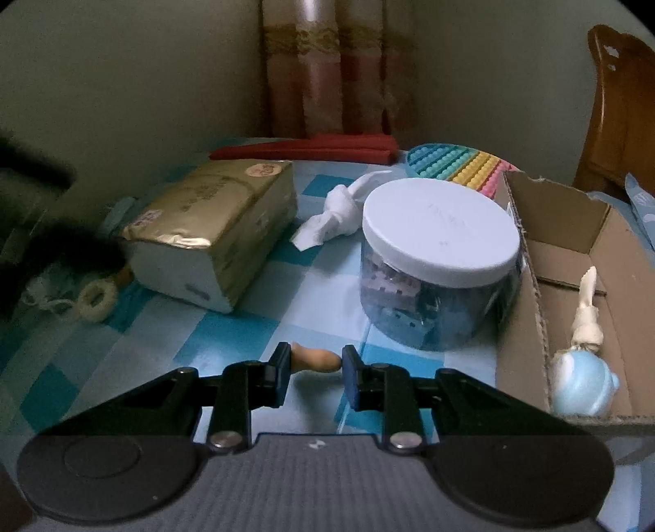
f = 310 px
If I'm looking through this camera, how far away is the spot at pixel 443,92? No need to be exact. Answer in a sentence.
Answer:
I'd say 82 cm.
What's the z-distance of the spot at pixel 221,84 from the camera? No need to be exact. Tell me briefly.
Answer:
Depth: 43 cm.
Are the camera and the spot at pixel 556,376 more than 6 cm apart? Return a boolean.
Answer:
True
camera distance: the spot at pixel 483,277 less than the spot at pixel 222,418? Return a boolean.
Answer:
False
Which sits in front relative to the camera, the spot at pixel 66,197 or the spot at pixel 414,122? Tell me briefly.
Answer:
The spot at pixel 66,197, it seems.
